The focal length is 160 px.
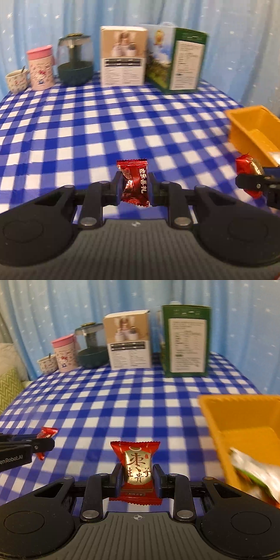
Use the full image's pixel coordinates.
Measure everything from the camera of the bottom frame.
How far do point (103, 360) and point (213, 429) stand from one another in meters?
0.47

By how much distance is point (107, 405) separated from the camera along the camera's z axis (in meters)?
0.36

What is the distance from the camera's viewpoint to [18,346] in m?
0.92

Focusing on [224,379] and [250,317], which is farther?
[250,317]

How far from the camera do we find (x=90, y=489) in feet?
0.24

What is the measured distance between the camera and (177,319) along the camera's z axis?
1.068ft

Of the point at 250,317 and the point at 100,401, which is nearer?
the point at 100,401

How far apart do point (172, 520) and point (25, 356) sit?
1.43 m

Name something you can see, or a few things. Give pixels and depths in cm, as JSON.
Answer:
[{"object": "checkered tabletop", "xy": [116, 400], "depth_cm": 36.6}, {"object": "red-and-gold jujube candy", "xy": [137, 470], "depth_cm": 12.4}, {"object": "yellow bin", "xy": [246, 418], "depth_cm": 25.4}]

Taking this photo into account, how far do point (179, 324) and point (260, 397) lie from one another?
0.25m

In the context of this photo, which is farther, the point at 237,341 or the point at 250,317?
the point at 237,341

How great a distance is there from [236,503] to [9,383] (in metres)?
1.31

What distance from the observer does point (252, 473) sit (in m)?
0.17

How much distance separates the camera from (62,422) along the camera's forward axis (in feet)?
1.09

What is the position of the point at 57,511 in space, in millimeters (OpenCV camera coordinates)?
(-34, 37, 51)

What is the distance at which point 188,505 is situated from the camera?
2.40 inches

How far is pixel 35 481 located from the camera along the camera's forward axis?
22.2 cm

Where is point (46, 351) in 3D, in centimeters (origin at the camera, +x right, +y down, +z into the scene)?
(-67.7, -50.7, 95.7)
